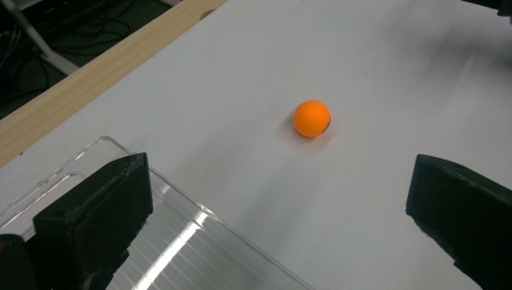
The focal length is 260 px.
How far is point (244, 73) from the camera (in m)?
0.37
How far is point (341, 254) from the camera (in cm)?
23.9
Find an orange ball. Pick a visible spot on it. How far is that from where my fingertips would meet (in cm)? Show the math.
Where the fingertips would meet: pixel (278, 162), depth ~ 11.4 cm
Orange ball: pixel (312, 119), depth ~ 27.7 cm
Ahead = object depth - fingertip depth = 27.7 - 11.4 = 16.3 cm
Right of the fingertips ~ 5.0 cm
Down from the fingertips ~ -3.5 cm
Distance = sqrt(ahead**2 + right**2 + down**2) = sqrt(16.3**2 + 5.0**2 + (-3.5)**2) = 17.4 cm
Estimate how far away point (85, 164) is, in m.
0.29
